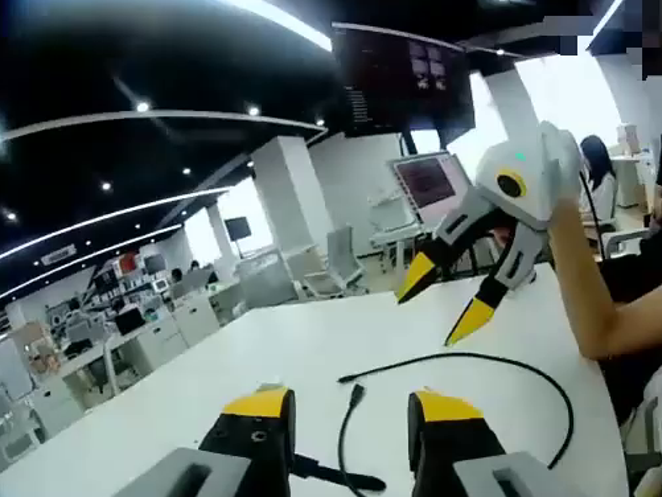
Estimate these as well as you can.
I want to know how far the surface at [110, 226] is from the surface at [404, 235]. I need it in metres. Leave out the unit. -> 5.95
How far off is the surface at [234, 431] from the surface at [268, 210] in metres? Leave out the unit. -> 4.87
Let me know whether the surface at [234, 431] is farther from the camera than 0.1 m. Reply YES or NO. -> NO
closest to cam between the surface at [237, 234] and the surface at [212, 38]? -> surface at [212, 38]
